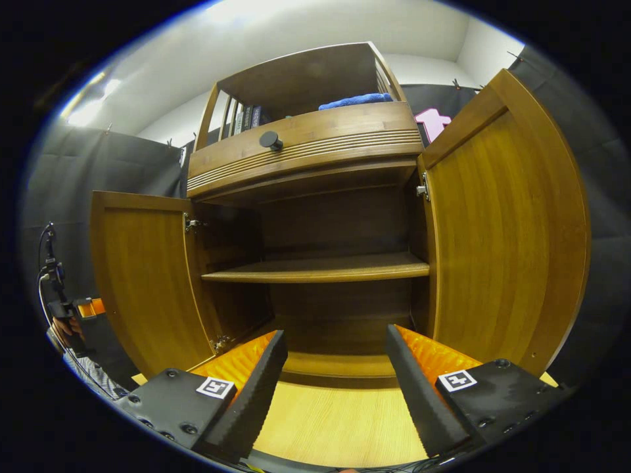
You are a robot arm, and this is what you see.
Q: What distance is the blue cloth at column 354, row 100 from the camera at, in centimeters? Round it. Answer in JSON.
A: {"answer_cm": 39}
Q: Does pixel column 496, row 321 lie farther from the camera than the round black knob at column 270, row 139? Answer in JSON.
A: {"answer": false}
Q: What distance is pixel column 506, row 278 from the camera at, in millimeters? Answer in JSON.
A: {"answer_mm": 123}
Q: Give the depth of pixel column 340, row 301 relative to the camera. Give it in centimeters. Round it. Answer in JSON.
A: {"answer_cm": 75}
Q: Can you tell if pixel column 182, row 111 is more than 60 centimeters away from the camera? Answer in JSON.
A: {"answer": true}
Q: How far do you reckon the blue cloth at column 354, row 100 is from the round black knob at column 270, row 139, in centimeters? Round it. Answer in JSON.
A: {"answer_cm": 23}
